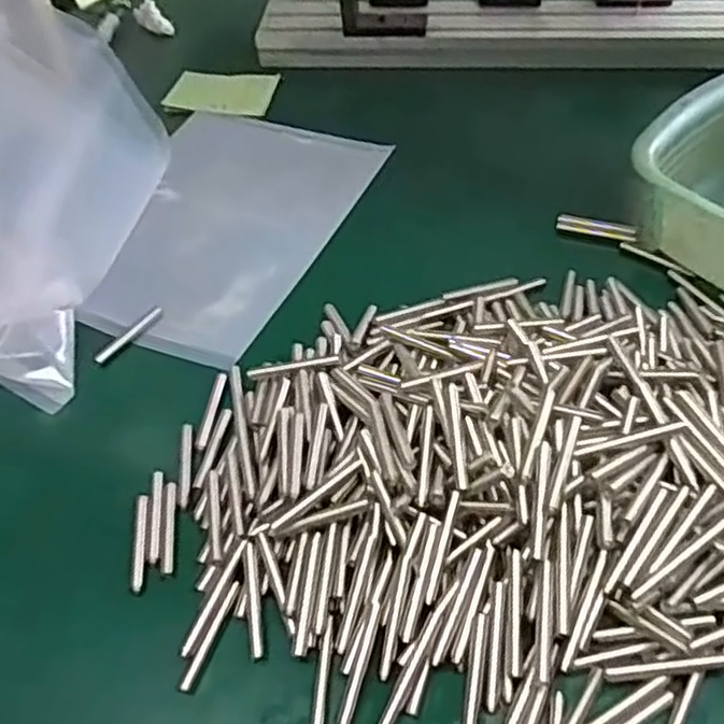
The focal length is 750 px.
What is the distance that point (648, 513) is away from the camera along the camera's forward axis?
1.178 feet

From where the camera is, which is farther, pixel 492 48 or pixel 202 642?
pixel 492 48

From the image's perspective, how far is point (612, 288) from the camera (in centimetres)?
50.2

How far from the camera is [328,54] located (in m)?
0.755

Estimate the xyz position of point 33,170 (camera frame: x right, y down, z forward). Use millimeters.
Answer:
(-244, -142, 597)

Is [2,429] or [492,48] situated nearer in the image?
[2,429]

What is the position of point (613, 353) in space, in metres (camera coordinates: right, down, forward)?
(0.146, -0.005, 0.425)

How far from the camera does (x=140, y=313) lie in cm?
55.0

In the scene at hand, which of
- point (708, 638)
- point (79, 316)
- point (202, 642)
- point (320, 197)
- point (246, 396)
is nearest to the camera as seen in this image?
point (708, 638)

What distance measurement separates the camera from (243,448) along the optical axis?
450mm

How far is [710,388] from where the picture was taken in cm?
39.9

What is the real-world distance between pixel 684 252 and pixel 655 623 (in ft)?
0.881

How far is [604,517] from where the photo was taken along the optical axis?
0.358 m

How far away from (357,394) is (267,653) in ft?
0.498

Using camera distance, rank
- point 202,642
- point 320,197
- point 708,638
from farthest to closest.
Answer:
point 320,197 → point 202,642 → point 708,638

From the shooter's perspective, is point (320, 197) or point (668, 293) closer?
point (668, 293)

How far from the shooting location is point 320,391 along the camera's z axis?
0.455m

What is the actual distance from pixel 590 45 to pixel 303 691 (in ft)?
2.126

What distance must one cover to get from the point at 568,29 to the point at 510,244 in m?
0.214

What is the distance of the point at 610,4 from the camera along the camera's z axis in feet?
2.449

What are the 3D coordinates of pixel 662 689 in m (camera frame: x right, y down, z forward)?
(0.141, 0.153, 0.333)

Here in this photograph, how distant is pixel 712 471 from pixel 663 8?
0.561 meters

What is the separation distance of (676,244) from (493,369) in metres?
0.174
